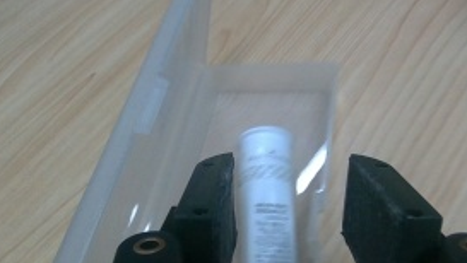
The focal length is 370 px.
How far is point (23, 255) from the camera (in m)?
0.186
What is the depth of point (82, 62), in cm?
25.7
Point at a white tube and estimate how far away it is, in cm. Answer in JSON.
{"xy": [267, 251], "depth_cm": 12.3}
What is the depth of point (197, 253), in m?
0.077
